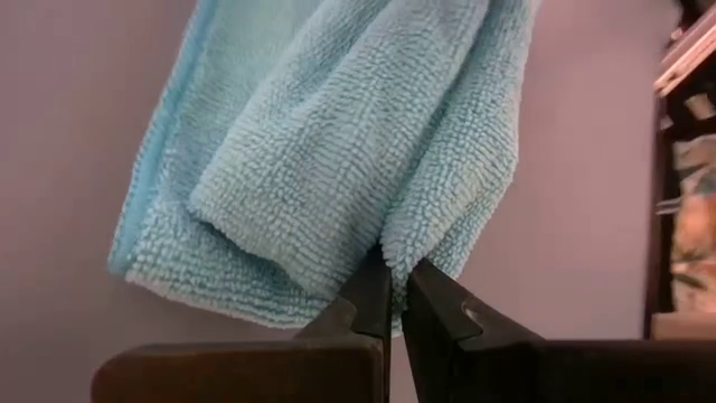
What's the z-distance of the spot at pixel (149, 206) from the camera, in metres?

About 0.094 m.

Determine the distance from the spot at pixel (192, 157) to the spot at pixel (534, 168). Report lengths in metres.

About 0.172 m.

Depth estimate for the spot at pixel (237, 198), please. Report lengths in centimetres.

About 9.4 cm.

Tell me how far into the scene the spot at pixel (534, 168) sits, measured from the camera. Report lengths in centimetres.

About 19.8 cm.

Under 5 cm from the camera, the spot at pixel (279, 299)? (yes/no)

No.

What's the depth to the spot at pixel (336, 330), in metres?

About 0.061 m.

